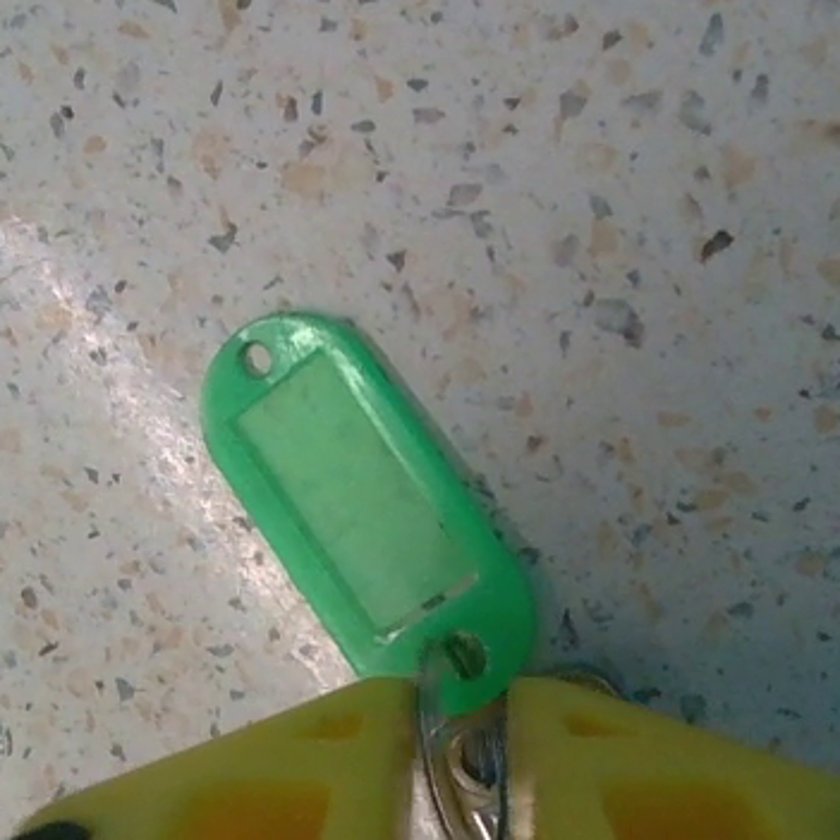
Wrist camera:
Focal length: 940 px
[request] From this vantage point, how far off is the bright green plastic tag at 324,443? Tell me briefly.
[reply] Along the camera's viewing axis, the bright green plastic tag at 324,443 is 104 millimeters out.
